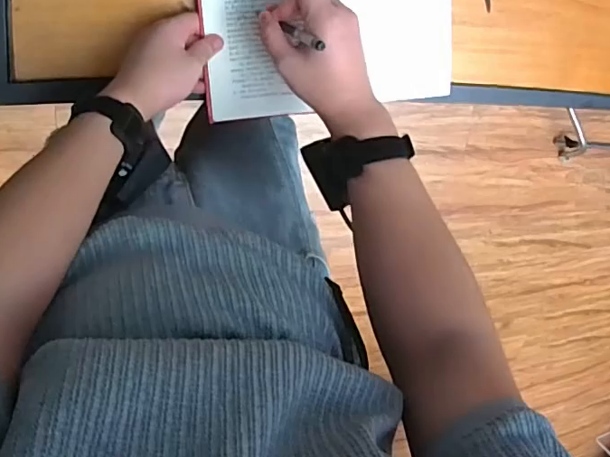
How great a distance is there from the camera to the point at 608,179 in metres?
2.145

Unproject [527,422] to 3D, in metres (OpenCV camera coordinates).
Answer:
(0.151, 0.131, 0.337)

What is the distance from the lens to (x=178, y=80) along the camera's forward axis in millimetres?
486

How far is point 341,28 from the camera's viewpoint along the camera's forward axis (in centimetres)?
45.8

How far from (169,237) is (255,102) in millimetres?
230

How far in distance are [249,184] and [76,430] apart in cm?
38.8

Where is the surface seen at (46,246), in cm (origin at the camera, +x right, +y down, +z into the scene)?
(-17.3, 1.5, 34.5)

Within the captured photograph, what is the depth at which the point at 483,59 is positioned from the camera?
674 millimetres

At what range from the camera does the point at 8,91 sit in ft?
1.716

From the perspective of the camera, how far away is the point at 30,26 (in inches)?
19.48

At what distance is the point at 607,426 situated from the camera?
11.877ft

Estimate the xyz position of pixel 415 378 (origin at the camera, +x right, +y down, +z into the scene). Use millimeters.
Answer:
(87, 116, 416)

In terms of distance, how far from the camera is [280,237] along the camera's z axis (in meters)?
0.556

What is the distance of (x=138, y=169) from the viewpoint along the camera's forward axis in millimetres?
473
